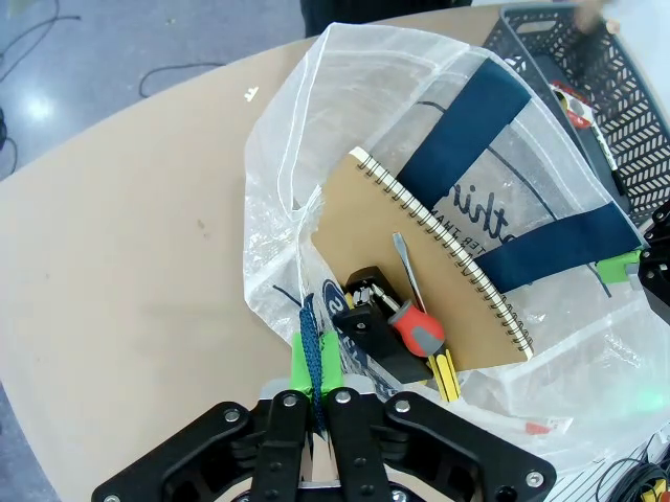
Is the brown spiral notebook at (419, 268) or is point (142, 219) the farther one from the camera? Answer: point (142, 219)
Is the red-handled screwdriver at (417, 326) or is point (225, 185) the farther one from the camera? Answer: point (225, 185)
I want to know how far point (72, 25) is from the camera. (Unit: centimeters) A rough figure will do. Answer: 128 centimeters
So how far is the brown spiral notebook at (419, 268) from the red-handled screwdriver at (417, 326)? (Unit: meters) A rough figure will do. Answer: 0.04 meters
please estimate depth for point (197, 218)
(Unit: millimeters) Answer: 368 millimeters
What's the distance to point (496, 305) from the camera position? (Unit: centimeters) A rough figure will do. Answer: 23 centimeters
